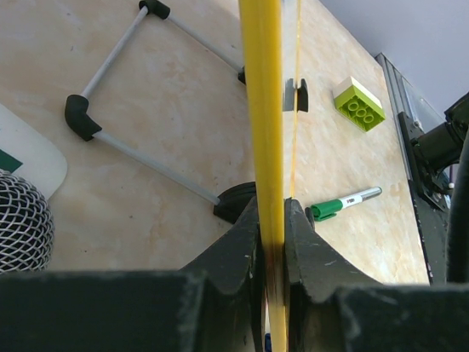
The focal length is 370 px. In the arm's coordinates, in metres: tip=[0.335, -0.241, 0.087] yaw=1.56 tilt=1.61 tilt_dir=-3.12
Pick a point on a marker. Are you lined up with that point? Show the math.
Marker: pixel (326, 210)
Going straight down, the gripper lands at: (180, 275)
Offset right in the image ≈ 0.116 m
Offset up in the image ≈ 0.092 m
Image right, in the arm's axes = (cos(yaw), sin(yaw)) = (cos(1.56), sin(1.56)) = (0.011, 1.000)
Image up, in the arm's axes = (-sin(yaw), cos(yaw)) = (-1.000, 0.011)
Move = offset right * image right + offset up * image up = 0.116 * (0.011, 1.000) + 0.092 * (-1.000, 0.011) = (-0.091, 0.117) m
New position = tip + move = (0.335, -0.241) + (-0.091, 0.117) = (0.244, -0.124) m
Distance to move = sqrt((-0.091)^2 + 0.117^2) = 0.148 m
Lined up (within 0.02 m)? 0.148 >= 0.02, so no
